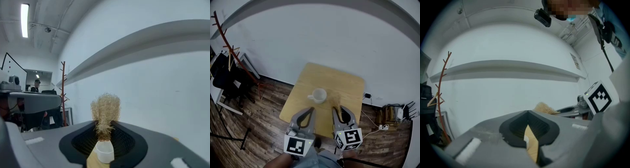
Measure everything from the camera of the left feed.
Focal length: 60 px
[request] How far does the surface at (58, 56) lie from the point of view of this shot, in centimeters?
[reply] About 272.4 cm
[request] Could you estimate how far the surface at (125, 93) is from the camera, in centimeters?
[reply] About 54.7 cm
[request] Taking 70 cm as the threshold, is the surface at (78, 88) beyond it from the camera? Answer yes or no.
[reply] Yes
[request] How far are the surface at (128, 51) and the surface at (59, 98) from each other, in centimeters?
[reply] About 62.5 cm
